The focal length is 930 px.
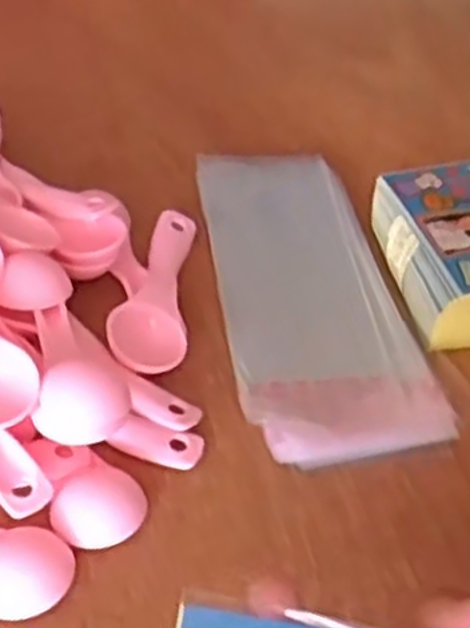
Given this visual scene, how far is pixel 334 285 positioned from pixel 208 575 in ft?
0.580

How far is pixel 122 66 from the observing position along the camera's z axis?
64.7 cm

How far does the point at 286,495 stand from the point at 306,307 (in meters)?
0.111

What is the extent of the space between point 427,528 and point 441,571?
20 mm

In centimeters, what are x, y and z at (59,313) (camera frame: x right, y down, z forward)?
(-7.8, 0.0, 41.9)

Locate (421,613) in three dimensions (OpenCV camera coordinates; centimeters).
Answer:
(4.4, 7.1, 21.6)

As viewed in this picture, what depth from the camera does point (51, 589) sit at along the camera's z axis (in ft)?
1.127

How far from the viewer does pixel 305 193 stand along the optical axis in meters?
0.527

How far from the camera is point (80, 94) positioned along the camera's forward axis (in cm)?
61.7

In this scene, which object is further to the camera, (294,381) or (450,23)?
(450,23)

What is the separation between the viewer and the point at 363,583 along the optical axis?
35.6 centimetres

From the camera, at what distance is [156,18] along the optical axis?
69.2 centimetres

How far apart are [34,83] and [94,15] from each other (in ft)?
0.326

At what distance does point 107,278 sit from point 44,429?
0.118 m

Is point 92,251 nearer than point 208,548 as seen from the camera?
No

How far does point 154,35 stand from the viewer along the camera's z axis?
2.215 feet

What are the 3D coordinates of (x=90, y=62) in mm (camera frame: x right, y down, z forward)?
(-99, -173, 649)

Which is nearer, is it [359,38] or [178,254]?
[178,254]

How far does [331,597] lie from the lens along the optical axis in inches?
13.80

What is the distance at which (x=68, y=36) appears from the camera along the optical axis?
0.668 m

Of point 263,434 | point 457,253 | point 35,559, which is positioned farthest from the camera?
point 457,253

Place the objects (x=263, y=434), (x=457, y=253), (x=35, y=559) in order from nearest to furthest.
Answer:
(x=35, y=559)
(x=263, y=434)
(x=457, y=253)

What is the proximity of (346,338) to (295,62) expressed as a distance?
0.285 m
